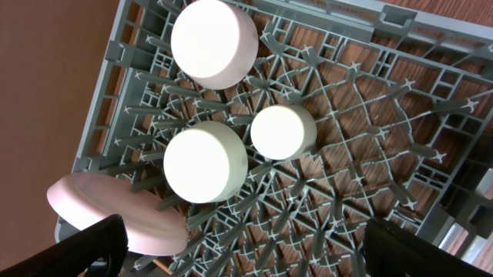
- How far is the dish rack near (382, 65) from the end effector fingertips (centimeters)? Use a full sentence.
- The dish rack sits 31.1 centimetres from the gripper's fingertips.
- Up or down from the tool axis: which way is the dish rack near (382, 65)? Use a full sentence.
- For pointing at the dish rack near (382, 65), the required vertical shift in gripper coordinates is up.
